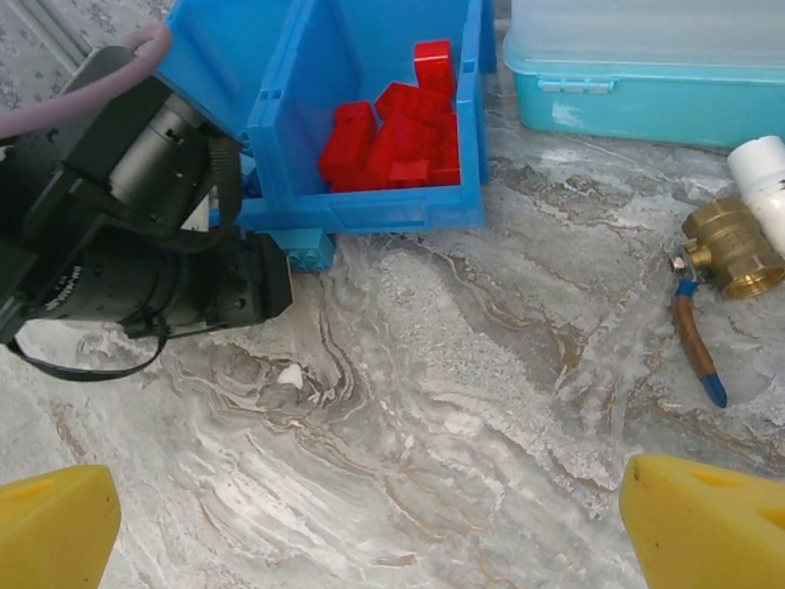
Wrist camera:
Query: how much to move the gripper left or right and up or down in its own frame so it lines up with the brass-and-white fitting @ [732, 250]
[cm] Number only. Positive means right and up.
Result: (22.2, -3.8)
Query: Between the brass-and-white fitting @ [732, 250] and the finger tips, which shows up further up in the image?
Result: the brass-and-white fitting @ [732, 250]
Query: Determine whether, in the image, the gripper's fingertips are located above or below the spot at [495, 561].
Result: above
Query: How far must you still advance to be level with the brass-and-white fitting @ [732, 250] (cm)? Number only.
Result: 21.8
